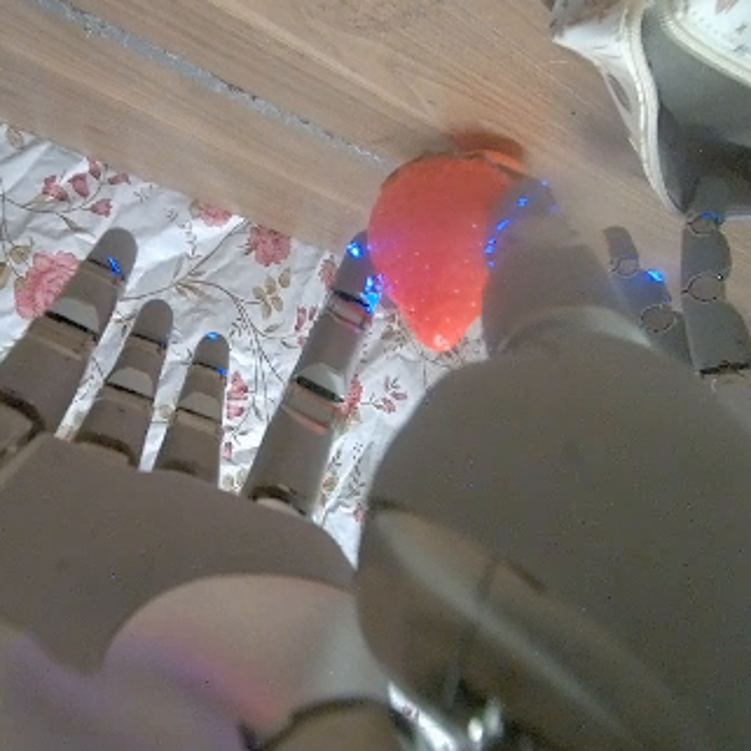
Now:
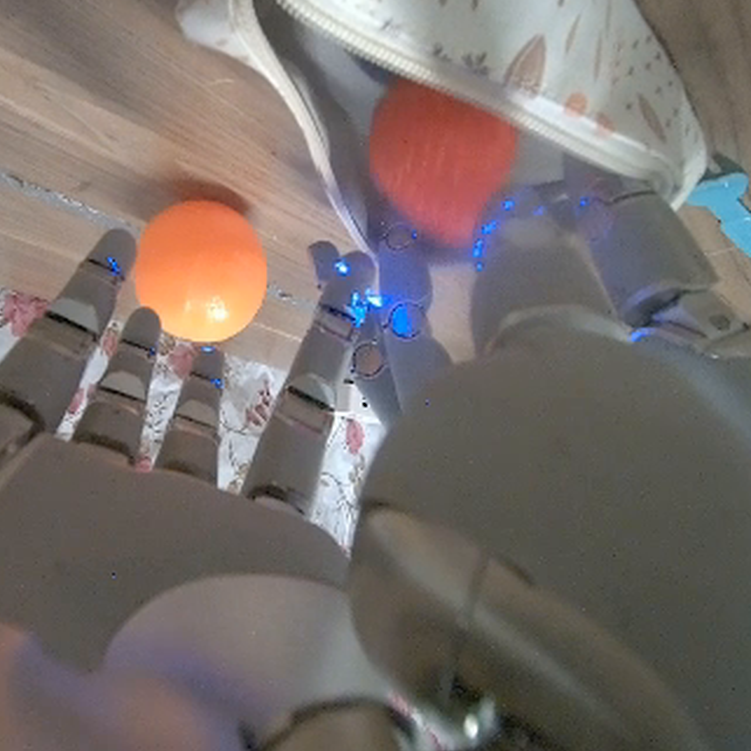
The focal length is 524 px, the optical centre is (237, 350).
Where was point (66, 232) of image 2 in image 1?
[341, 176]
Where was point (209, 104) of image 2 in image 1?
[534, 78]
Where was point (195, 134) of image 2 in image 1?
[507, 99]
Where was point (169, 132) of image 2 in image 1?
[485, 98]
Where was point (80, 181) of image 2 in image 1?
[382, 136]
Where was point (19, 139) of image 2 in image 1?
[352, 106]
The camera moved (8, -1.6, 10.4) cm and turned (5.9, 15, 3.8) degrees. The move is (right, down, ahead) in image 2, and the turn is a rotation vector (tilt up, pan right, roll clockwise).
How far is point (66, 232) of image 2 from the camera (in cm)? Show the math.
Match in image 1: (341, 176)
Lens distortion: small, but non-square pixels can throw off triangulation
Depth ≈ 36.7 cm
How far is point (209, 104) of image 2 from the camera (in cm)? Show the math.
Match in image 1: (534, 78)
Lens distortion: small, but non-square pixels can throw off triangulation
Depth ≈ 21.0 cm
